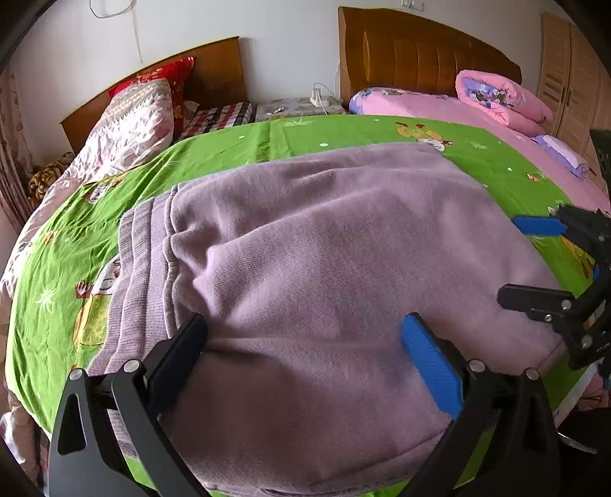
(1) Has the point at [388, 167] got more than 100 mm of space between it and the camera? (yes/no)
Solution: yes
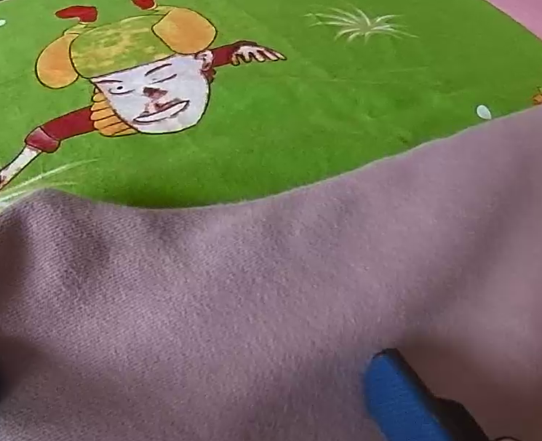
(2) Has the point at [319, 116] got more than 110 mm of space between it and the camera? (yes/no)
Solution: yes
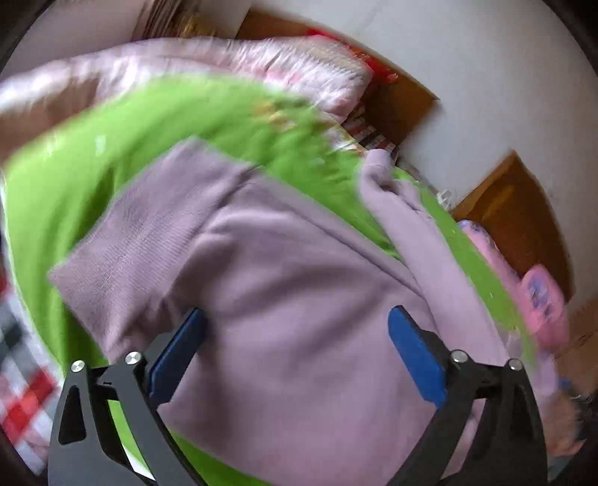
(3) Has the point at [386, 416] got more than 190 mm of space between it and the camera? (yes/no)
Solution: no
